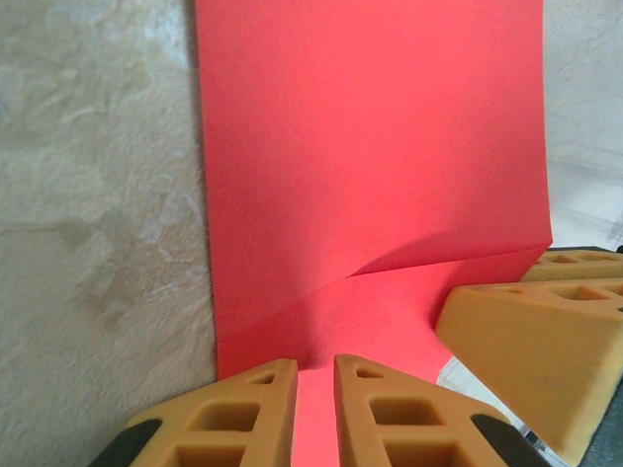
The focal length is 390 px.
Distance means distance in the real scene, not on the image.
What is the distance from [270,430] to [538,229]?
129mm

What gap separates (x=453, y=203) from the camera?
11.5 centimetres

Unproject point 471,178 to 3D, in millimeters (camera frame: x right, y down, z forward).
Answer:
(49, -17, 117)

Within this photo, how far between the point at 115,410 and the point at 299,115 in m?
0.060

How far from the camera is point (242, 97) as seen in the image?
6.0cm

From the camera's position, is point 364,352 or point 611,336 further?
point 364,352

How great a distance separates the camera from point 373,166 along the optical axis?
0.087 metres

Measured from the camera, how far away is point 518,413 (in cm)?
9.1

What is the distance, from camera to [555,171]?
0.174 meters

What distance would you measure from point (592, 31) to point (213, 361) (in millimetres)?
177

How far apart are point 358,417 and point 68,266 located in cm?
5.0

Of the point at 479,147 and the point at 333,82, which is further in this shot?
the point at 479,147

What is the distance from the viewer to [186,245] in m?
0.063

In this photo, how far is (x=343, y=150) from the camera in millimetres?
80

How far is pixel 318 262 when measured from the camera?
0.086 m

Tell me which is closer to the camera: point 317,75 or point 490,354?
point 317,75

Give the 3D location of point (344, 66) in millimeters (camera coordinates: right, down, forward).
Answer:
(6, -31, 72)
